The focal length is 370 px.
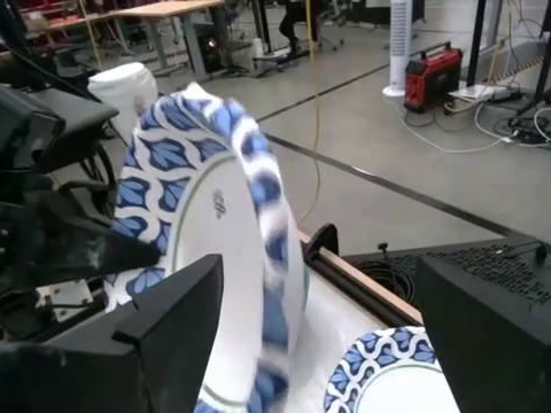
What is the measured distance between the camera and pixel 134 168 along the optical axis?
0.243 meters

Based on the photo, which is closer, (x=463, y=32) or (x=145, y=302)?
(x=145, y=302)

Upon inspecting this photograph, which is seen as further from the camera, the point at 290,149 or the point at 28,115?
the point at 290,149

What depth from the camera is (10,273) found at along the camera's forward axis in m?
0.228

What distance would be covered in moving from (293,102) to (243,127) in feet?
11.515

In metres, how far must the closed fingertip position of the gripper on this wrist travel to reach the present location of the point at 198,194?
0.148

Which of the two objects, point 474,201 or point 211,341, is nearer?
point 211,341

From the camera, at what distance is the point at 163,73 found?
4.586 metres

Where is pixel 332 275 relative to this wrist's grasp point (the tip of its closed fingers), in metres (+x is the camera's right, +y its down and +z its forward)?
(0.071, 0.083, 0.437)

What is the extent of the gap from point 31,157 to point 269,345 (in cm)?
23.3

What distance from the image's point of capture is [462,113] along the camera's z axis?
9.468 ft

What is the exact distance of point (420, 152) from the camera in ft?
8.093

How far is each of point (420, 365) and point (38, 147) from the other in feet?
1.347

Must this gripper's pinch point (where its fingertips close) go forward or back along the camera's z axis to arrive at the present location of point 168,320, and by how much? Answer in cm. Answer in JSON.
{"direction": "back", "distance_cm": 4.0}

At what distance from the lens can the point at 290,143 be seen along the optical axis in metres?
2.799

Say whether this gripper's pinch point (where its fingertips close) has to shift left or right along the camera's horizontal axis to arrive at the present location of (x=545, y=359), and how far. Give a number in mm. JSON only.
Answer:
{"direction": "right", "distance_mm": 30}

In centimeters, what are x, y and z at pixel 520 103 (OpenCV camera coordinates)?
(181.6, -76.1, 268.8)

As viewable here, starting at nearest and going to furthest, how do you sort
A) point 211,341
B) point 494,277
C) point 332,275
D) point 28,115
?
1. point 211,341
2. point 28,115
3. point 332,275
4. point 494,277

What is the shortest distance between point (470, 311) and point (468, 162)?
8.226ft

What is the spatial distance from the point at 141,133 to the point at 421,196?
6.660 feet

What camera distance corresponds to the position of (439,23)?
417.5 cm

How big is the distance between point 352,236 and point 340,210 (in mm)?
239

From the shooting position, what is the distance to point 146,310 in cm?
7.2

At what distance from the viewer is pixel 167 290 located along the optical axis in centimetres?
7.9

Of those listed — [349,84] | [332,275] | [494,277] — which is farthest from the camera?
[349,84]

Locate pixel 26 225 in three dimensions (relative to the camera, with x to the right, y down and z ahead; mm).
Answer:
(-148, 11, 223)

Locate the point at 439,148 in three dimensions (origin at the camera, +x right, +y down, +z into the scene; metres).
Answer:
(1.107, -0.391, 2.477)
